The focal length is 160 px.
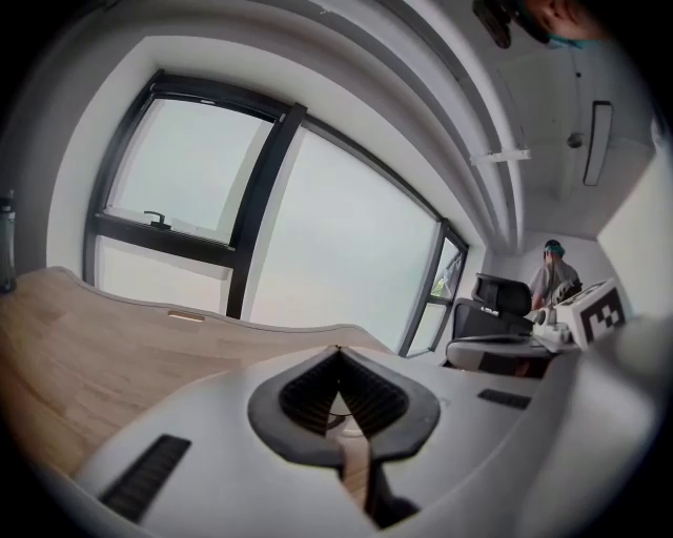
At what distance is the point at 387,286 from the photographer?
134.1cm

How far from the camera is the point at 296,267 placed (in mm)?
933

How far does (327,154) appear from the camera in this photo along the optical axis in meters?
0.880

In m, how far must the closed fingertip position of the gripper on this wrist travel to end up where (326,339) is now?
0.469

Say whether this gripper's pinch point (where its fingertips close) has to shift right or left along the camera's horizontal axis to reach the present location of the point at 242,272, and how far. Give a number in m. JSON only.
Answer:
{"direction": "left", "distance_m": 0.458}

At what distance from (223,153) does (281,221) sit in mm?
486

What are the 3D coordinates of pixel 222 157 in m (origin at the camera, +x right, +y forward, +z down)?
(-0.584, 0.611, -0.577)

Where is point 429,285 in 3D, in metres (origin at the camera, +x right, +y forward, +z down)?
(0.992, 1.541, 0.174)

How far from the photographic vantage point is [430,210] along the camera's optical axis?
1380mm

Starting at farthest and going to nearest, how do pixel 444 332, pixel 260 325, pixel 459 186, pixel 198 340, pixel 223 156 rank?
pixel 444 332, pixel 459 186, pixel 223 156, pixel 260 325, pixel 198 340

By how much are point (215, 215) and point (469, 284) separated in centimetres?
286.4

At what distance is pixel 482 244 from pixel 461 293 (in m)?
0.768

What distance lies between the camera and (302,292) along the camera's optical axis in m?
0.984

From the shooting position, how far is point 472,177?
101.7 cm

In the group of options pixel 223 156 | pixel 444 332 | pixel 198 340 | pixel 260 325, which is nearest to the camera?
pixel 198 340

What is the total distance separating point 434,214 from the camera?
4.712ft

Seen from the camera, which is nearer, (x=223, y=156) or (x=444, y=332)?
(x=223, y=156)

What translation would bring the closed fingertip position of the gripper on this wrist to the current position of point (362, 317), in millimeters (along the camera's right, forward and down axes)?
(208, 1158, 351)

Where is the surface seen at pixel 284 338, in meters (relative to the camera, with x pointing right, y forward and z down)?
(-0.161, 0.460, 0.219)

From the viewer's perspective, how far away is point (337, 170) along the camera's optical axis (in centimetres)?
93.2

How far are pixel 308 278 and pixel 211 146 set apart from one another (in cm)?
93.4

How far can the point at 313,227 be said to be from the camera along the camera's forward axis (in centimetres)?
93.8

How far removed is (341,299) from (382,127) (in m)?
1.127

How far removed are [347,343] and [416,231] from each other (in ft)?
4.247

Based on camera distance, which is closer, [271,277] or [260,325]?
[260,325]

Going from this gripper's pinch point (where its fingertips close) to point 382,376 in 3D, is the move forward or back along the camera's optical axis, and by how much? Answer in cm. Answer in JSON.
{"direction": "back", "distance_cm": 4.7}

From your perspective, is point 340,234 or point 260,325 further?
point 340,234
